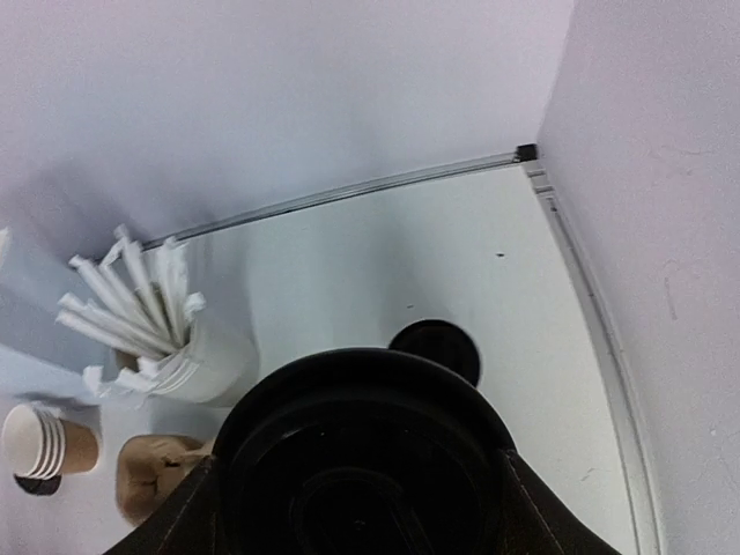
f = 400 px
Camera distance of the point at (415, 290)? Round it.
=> 0.48 m
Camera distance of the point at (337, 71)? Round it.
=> 0.39 m
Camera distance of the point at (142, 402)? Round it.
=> 0.46 m
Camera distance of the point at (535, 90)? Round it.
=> 0.45 m
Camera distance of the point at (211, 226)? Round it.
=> 0.57 m
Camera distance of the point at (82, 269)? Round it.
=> 0.30 m
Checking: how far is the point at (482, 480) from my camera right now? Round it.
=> 0.08 m
